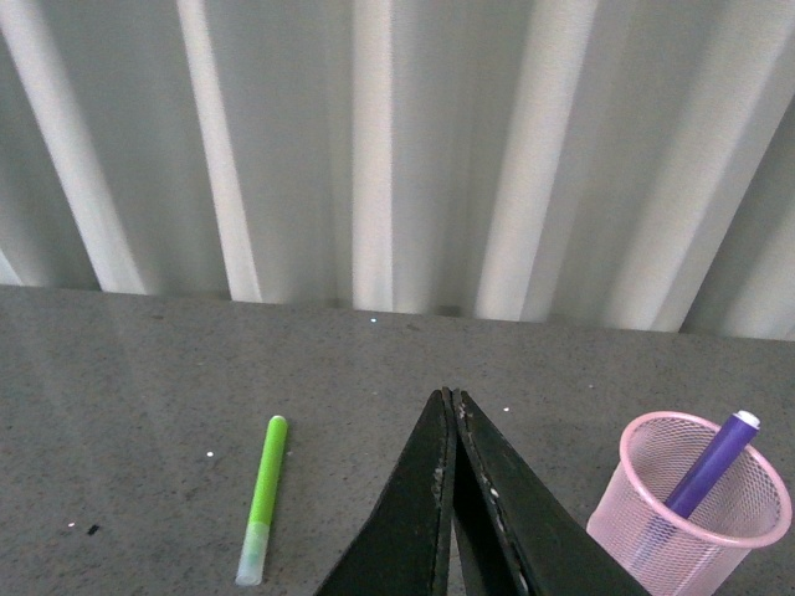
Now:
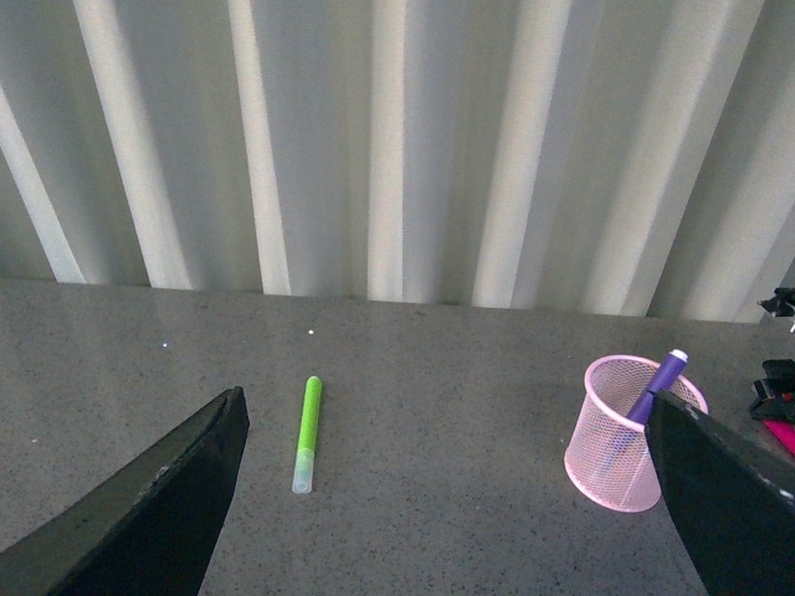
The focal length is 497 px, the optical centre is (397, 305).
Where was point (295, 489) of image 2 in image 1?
[239, 581]
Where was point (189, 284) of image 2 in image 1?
[142, 289]
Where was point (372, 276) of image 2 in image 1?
[357, 280]
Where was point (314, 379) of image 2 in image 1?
[278, 419]
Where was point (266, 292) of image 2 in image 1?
[233, 297]
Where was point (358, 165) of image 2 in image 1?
[338, 150]
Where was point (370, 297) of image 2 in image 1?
[355, 305]
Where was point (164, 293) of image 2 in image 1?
[113, 299]
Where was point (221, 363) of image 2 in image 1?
[169, 393]
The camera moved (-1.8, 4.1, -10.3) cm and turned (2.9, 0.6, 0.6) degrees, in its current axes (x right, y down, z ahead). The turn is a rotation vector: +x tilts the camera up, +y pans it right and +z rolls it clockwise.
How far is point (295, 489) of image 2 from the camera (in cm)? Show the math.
Match in image 1: (239, 581)
Lens distortion: small
Without the rotation = (239, 581) rotated by (-2.9, -0.6, -0.6) degrees = (231, 618)
Disparity in y = 618 − 489 = 129 px
Pixels from centre = 618 − 305 = 313 px
Depth = (focal length × move down − pixels from centre × move ahead) / disparity = (497 × 4.1 − 313 × (-10.3)) / 129 = (2037.7 − (-3223.9)) / 129 = 5261.6 / 129 = 40.8 cm
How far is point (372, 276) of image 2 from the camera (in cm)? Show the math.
Match in image 1: (357, 280)
Lens distortion: small
Without the rotation = (357, 280) rotated by (-2.9, -0.6, -0.6) degrees = (352, 306)
Disparity in y = 306 − 276 = 30 px
Pixels from centre = 306 − 305 = 1 px
Depth = (focal length × move down − pixels from centre × move ahead) / disparity = (497 × 4.1 − 1 × (-10.3)) / 30 = (2037.7 − (-10.3)) / 30 = 2048 / 30 = 68.3 cm
